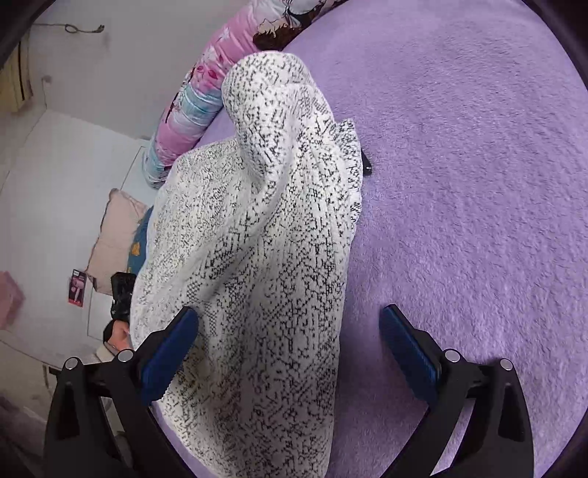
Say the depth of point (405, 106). 9.7 cm
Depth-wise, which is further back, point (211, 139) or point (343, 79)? point (211, 139)
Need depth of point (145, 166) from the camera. 117.3 cm
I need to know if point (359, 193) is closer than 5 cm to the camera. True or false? false
